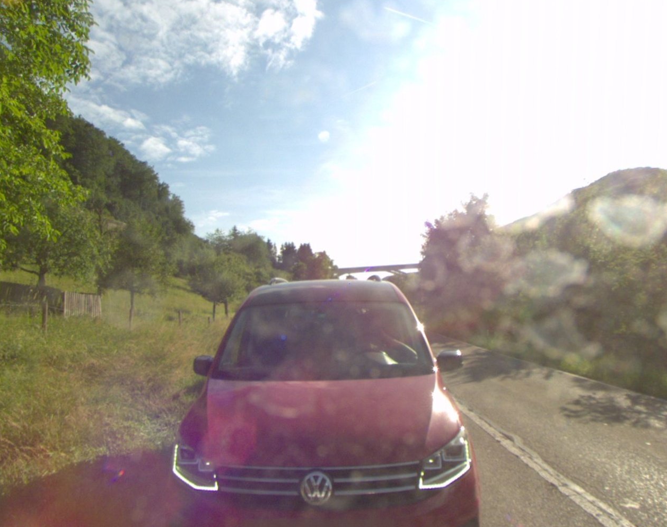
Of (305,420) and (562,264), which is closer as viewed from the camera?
(305,420)

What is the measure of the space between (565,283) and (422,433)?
15357mm

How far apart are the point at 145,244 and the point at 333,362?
21438 mm

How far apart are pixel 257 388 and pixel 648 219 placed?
65.4 feet

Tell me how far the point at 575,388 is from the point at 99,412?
8124mm

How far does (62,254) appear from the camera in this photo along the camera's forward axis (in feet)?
56.7

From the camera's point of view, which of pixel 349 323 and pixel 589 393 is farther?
pixel 589 393

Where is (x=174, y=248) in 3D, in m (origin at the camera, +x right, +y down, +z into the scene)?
(-20.94, -1.71, 63.01)

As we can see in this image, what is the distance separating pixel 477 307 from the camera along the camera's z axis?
24.7m

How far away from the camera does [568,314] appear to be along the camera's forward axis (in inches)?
606

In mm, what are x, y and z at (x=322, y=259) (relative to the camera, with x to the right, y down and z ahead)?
(-1638, -293, 67625)

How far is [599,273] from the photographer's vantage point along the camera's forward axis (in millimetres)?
15949

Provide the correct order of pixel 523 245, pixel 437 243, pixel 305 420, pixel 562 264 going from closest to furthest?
pixel 305 420
pixel 562 264
pixel 523 245
pixel 437 243

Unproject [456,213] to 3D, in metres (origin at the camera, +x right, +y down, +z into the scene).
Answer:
(8.09, -3.12, 32.82)

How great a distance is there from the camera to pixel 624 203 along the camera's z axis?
69.0 feet

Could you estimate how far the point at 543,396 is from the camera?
8.34 meters

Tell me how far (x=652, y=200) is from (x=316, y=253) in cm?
5094

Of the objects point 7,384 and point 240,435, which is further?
point 7,384

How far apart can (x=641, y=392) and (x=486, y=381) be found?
2.68m

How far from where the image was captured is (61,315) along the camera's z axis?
48.9 feet

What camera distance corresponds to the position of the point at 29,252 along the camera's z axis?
14.5 m

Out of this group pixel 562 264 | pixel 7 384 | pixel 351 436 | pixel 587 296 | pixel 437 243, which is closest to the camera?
pixel 351 436

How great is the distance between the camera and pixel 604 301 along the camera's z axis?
15.3 meters
